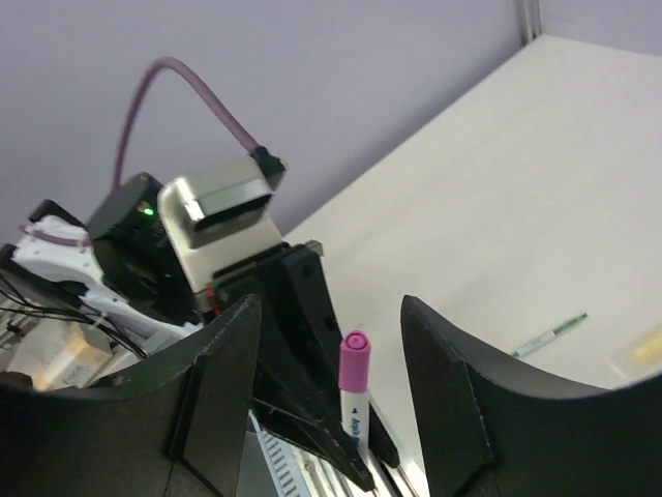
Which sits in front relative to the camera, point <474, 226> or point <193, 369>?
point <193, 369>

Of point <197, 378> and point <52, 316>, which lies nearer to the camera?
point <197, 378>

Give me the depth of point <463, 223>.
63.7 centimeters

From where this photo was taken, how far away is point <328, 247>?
74.0 centimeters

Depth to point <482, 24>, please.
77.7 centimeters

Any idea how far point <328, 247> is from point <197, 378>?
66.1 centimeters

